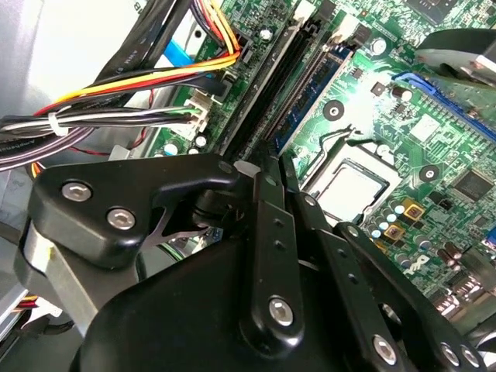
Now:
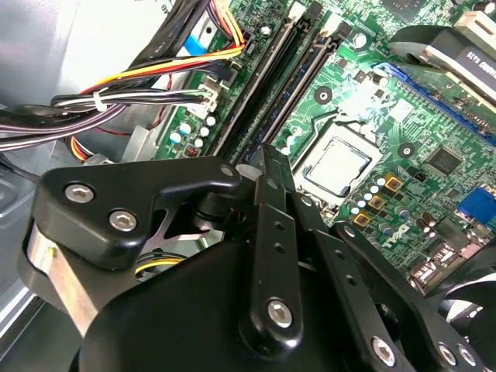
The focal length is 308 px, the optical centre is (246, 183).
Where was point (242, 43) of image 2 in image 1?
[236, 51]
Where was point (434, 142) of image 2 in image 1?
[462, 164]
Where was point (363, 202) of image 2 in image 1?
[378, 232]
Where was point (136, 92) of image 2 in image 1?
[105, 113]
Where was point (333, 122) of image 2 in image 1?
[345, 142]
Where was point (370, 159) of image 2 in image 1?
[387, 183]
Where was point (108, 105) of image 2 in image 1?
[69, 128]
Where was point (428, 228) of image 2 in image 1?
[452, 261]
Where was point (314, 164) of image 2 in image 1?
[322, 190]
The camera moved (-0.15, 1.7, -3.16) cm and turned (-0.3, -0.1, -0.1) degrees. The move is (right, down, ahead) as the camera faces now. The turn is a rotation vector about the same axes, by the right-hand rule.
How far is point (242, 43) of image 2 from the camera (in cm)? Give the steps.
Same point in image 1: (236, 51)
Lens distortion: small
Without the rotation = (236, 51) rotated by (0.3, 0.1, 0.1) degrees = (237, 49)
Disparity in y = 49 - 43 = 6 px, too small to triangulate
Depth ~ 16.9 cm
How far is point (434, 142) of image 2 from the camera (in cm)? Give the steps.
Same point in image 1: (462, 164)
Lens distortion: small
Without the rotation = (462, 164) rotated by (0.3, 0.1, 0.1) degrees = (463, 163)
Disparity in x = 463 - 434 = 29 px
Pixels from centre = 463 - 246 = 217 px
Depth = (focal length * move right - pixels from centre * move ahead) / disparity = (308 * (-0.15) - 217 * (-3.16)) / 29 = (-46.2 - (-685.72)) / 29 = 639.52 / 29 = 22.1 cm
